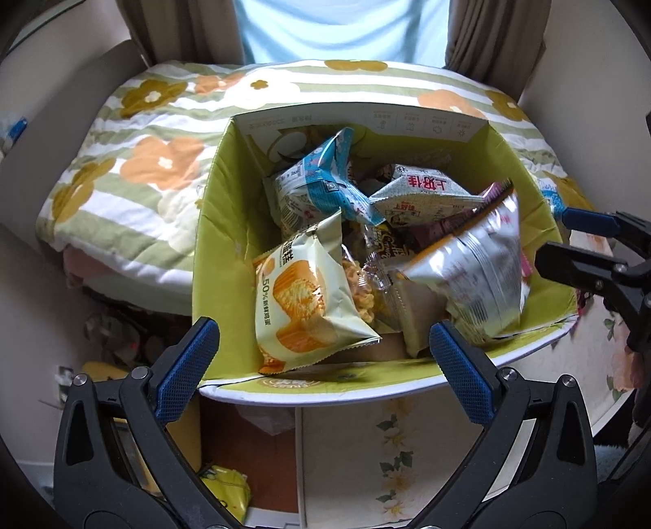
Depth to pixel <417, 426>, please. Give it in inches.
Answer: Roughly 8.5 in
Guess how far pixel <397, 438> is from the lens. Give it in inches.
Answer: Roughly 8.3 in
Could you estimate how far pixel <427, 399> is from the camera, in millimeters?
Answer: Roughly 230 mm
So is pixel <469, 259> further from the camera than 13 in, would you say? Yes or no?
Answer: No
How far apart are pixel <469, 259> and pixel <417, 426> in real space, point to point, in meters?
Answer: Roughly 0.196 m
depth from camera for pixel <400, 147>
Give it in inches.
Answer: Roughly 11.4 in
